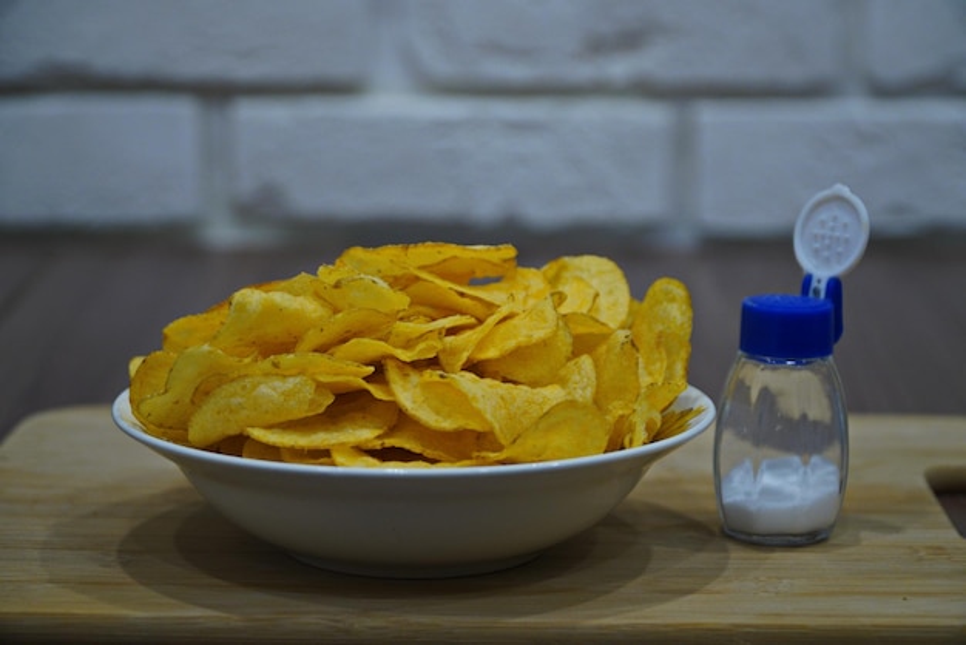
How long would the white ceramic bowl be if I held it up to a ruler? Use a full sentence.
The physical length of the white ceramic bowl comes to roughly 17 cm.
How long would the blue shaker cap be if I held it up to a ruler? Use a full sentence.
The physical length of the blue shaker cap comes to roughly 3 cm.
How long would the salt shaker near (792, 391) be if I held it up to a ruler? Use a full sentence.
The physical length of the salt shaker near (792, 391) comes to roughly 12 cm.
